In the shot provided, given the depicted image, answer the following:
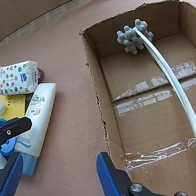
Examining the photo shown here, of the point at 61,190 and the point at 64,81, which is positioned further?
the point at 64,81

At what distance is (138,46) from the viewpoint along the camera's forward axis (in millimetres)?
221

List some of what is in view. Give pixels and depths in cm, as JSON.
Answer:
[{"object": "cardboard box", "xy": [174, 115], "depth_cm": 18.6}]

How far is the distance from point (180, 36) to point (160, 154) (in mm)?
182

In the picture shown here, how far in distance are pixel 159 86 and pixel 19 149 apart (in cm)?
21.3

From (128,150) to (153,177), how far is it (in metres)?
0.045

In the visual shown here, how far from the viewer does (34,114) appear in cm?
22.0

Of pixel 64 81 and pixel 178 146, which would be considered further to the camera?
pixel 64 81

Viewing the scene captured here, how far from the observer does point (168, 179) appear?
15.6cm

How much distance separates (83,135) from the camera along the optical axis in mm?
214

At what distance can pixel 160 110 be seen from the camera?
0.194 metres

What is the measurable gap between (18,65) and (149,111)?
21.3 cm

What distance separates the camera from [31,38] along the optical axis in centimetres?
35.8

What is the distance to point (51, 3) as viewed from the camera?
1.238ft

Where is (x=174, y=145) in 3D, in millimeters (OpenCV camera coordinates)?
(93, 52, 171)

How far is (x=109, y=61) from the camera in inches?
9.68

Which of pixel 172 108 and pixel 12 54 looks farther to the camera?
pixel 12 54

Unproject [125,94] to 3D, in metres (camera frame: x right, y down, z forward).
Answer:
(0.037, -0.005, 0.216)
